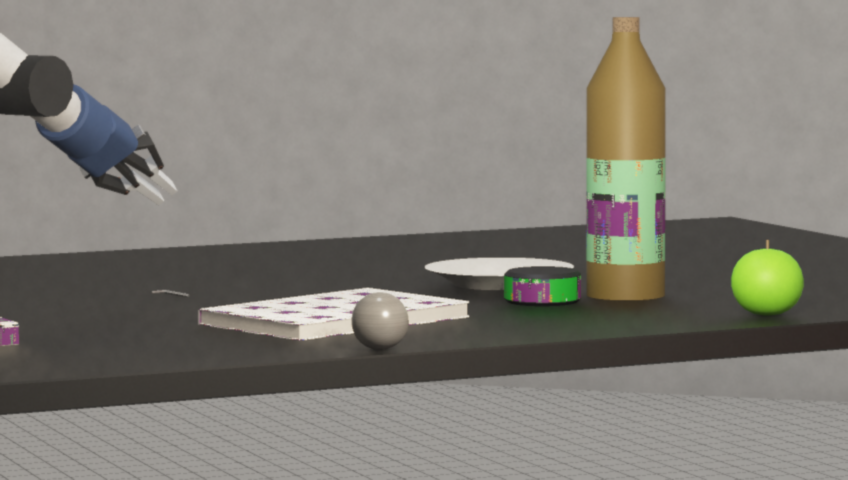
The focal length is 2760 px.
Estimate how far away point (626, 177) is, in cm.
304.0
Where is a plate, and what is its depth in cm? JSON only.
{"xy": [484, 270], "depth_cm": 325.6}
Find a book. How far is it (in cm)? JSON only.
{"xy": [321, 313], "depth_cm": 284.8}
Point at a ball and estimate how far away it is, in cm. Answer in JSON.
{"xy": [379, 320], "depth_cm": 267.5}
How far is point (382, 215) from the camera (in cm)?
642.7
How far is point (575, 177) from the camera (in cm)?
627.3
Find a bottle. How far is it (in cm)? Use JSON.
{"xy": [625, 171], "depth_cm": 303.9}
